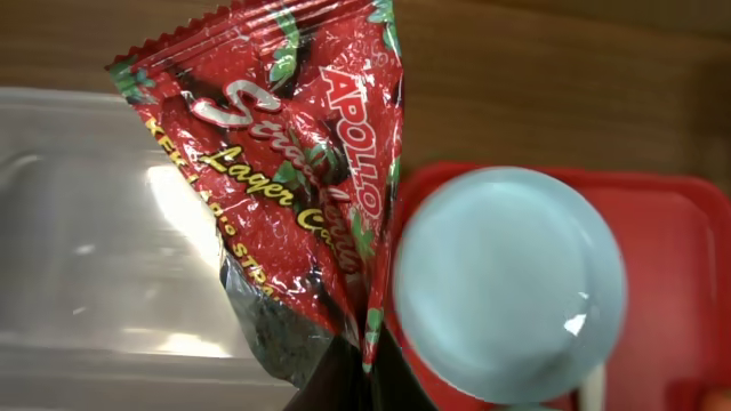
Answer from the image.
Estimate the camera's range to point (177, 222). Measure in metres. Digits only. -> 0.30
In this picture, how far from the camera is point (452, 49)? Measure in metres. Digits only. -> 0.33
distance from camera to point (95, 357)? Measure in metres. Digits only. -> 0.29
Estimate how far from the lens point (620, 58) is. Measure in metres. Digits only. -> 0.34
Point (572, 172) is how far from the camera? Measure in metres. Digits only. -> 0.32
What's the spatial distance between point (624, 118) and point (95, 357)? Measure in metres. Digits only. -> 0.49
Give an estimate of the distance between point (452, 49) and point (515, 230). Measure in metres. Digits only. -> 0.17
